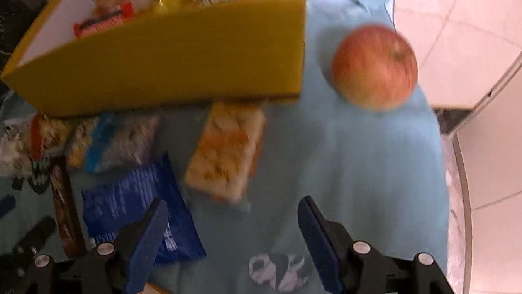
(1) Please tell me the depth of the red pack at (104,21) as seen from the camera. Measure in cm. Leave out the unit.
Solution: 23.6
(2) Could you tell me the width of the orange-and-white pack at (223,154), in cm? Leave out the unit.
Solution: 4.8
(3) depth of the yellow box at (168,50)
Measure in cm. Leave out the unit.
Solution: 15.4
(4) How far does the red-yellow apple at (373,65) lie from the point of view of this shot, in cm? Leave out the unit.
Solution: 15.2
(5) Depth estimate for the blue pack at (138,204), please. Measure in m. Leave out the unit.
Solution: 0.173
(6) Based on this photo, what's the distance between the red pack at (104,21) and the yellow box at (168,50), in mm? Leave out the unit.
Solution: 165
